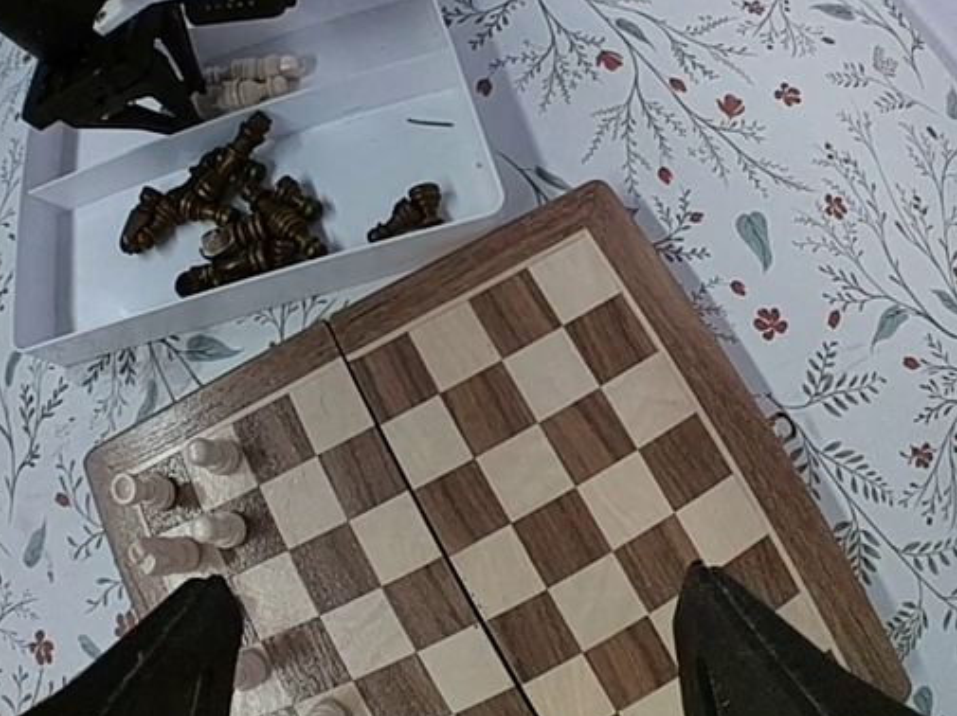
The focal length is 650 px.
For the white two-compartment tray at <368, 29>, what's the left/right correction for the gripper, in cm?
Best guess: 4.6 centimetres left.
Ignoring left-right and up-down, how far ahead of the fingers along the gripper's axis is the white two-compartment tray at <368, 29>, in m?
Roughly 0.342 metres ahead of the tips.
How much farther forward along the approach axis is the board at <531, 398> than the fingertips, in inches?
Estimated 6.1 inches.
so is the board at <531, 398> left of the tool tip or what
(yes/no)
No
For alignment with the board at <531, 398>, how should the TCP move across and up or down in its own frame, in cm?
You'd move 3.5 centimetres right and 6.8 centimetres down.
